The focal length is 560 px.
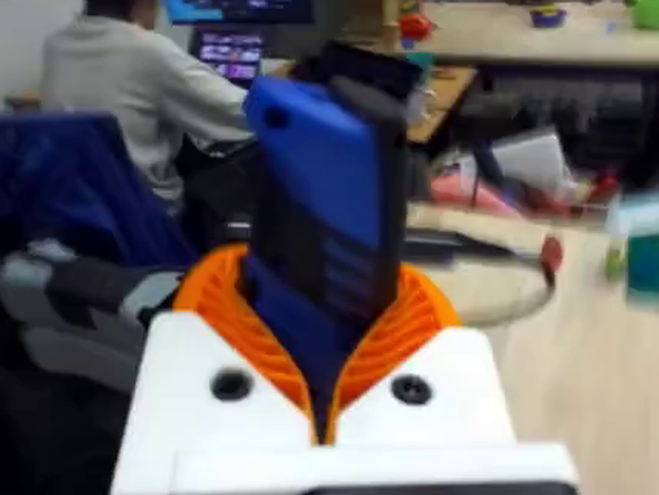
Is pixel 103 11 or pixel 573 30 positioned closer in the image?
pixel 103 11

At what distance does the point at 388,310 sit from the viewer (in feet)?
0.536

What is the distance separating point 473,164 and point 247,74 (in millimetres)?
1053

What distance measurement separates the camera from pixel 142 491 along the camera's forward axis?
0.363ft

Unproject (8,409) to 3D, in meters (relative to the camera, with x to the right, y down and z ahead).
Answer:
(-1.047, 0.528, 1.797)

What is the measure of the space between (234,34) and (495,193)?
48.83 inches

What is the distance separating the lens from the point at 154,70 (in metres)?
1.252

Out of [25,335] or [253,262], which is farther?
[25,335]

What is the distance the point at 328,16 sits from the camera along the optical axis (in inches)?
85.65

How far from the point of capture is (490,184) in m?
1.068

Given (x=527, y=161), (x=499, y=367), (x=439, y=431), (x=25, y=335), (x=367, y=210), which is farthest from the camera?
(x=527, y=161)

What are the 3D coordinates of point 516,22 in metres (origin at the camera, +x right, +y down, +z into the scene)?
(0.790, -0.955, 2.407)

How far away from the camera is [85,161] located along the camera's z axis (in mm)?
1043

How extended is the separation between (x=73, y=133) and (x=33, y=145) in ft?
0.336

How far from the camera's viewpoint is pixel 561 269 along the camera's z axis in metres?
0.762

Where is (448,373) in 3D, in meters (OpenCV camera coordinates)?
(0.029, 0.031, 0.140)

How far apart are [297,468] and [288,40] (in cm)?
212.4

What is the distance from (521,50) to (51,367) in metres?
1.992

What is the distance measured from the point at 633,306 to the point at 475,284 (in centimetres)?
18.2

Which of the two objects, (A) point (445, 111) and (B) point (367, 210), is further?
(A) point (445, 111)

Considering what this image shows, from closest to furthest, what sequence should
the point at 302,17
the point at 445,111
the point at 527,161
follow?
the point at 527,161
the point at 445,111
the point at 302,17

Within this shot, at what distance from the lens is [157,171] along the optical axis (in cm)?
133.4

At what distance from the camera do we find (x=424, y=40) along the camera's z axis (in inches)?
88.86
